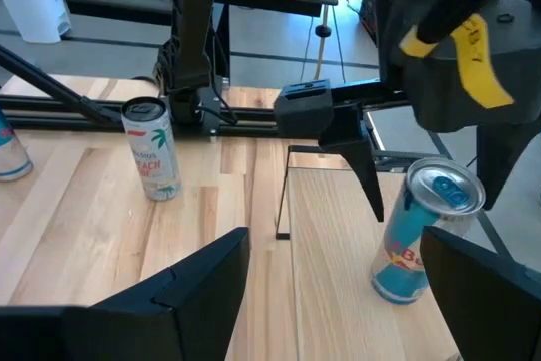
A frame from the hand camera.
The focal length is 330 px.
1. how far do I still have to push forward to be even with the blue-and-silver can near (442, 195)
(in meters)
0.107m
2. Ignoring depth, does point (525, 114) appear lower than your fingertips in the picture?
no
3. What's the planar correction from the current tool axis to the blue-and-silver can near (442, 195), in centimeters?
8.0cm to the right and 3.0cm down
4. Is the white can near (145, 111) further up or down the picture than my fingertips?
up
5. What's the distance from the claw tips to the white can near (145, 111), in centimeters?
39.6cm
